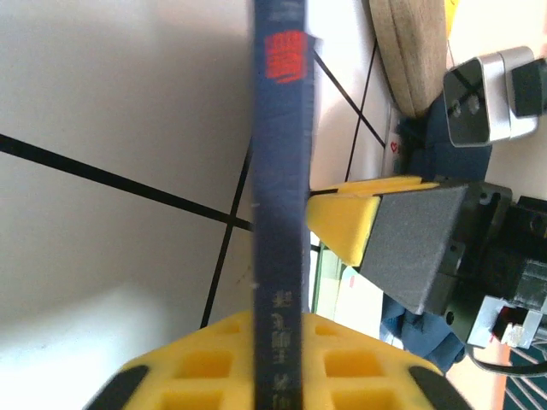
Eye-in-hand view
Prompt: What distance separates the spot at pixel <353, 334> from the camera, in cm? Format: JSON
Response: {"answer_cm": 7.7}

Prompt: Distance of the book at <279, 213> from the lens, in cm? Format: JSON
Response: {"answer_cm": 5.4}

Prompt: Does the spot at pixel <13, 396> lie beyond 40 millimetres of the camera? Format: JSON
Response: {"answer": true}

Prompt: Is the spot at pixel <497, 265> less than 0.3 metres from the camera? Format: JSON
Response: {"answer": true}

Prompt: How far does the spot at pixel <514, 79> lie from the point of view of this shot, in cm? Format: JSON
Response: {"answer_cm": 14.7}

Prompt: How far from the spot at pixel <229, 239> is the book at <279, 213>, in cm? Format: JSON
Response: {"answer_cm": 9.6}

